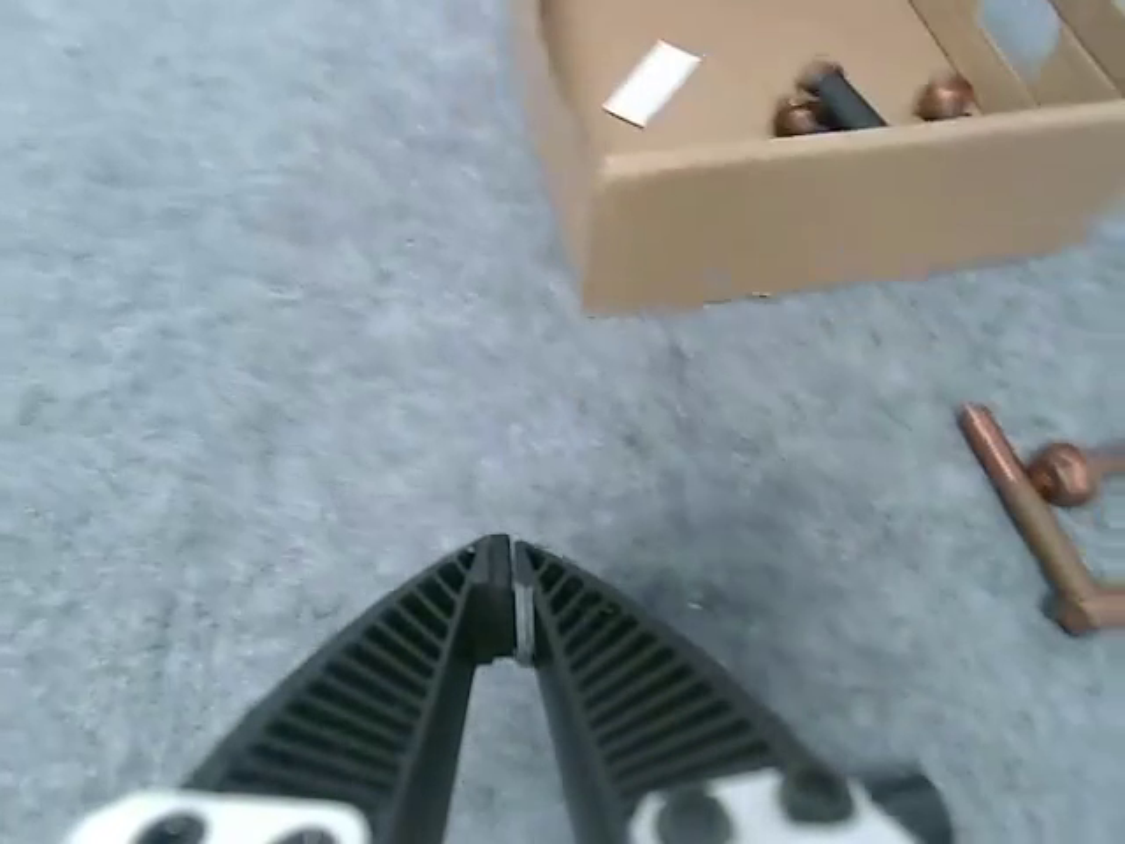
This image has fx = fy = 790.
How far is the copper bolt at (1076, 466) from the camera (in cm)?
23.7
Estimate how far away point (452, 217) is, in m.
0.292
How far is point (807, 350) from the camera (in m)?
0.271
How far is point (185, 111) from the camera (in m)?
0.311
